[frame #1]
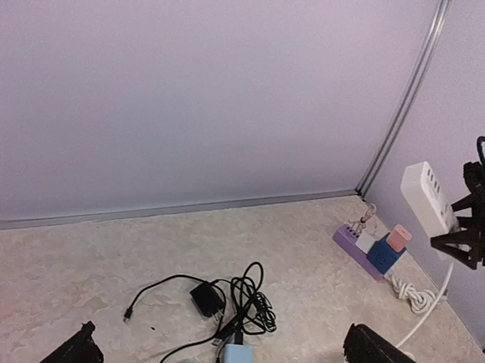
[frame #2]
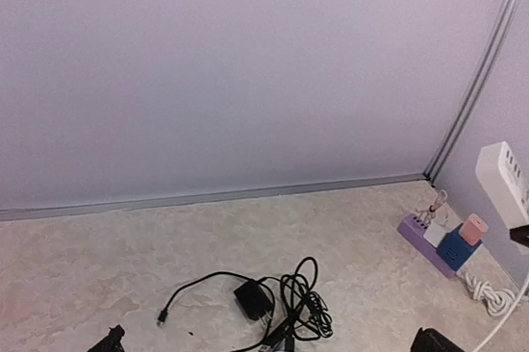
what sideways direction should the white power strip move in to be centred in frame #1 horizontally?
Left
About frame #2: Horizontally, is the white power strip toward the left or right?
Right
